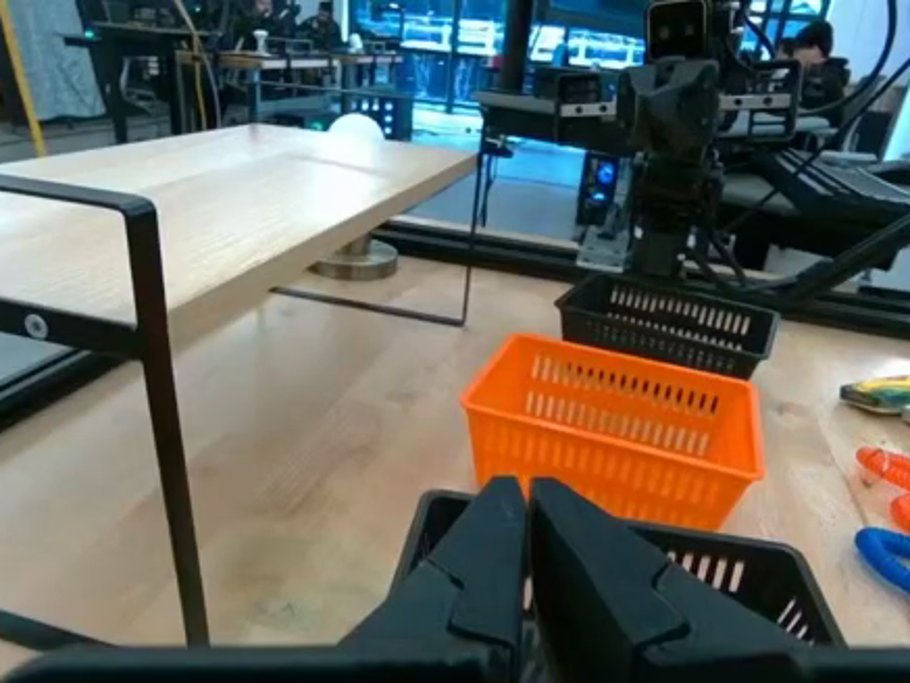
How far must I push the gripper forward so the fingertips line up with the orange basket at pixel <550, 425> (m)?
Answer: 0.213 m
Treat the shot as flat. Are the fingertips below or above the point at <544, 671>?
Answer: above
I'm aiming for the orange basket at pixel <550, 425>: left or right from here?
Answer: right
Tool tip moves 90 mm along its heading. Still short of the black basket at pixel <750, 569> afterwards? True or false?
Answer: true
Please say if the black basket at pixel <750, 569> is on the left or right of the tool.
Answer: right
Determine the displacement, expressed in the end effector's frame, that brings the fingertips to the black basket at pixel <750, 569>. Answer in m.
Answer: 0.109 m right, then 0.110 m down, then 0.136 m forward
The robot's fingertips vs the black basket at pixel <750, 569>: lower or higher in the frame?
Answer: higher
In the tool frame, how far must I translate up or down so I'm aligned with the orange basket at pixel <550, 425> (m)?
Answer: 0.081 m down
